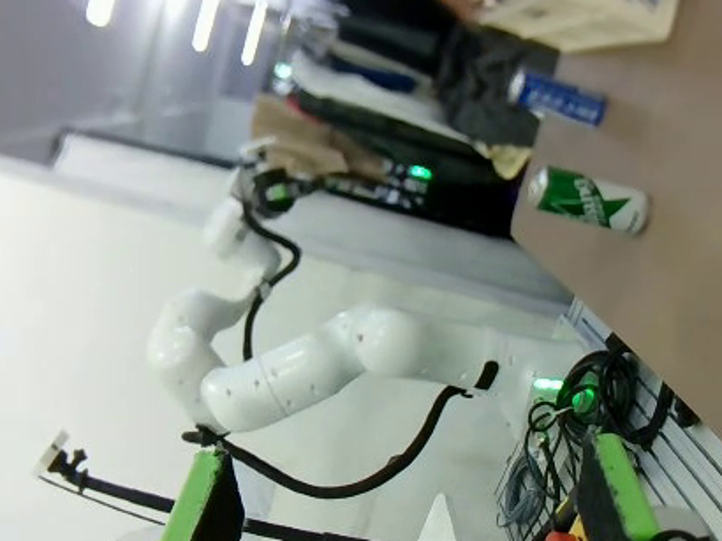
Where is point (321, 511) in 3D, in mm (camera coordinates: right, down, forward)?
(-119, 706, 1797)

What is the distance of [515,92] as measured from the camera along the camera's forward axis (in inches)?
31.86

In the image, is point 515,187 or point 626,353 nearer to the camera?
point 626,353

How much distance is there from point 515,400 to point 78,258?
3.969 ft

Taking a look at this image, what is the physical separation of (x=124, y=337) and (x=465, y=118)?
1065mm

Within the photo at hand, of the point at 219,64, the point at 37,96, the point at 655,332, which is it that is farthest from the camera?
the point at 219,64

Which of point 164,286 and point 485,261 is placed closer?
point 164,286

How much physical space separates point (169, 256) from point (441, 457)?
91.6 cm

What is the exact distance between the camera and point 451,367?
930 mm

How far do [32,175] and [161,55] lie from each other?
1198 millimetres

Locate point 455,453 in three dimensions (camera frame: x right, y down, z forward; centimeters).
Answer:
(26.1, 51.4, 174.5)

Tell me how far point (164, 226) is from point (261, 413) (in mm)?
796

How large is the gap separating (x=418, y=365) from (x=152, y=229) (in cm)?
93.4

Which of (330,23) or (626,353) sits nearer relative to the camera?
(626,353)

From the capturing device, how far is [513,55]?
1493mm

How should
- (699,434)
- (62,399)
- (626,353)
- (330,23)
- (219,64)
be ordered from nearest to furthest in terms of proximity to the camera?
1. (699,434)
2. (626,353)
3. (330,23)
4. (62,399)
5. (219,64)

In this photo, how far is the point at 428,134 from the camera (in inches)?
63.41

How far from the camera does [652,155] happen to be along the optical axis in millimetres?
680

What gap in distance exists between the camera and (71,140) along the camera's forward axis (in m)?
1.631

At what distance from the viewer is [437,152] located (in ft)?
5.316

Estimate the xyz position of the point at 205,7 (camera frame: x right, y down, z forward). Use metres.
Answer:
(-0.690, -1.143, 2.607)

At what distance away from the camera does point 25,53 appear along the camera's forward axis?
1.801m

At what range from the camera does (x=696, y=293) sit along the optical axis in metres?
0.552
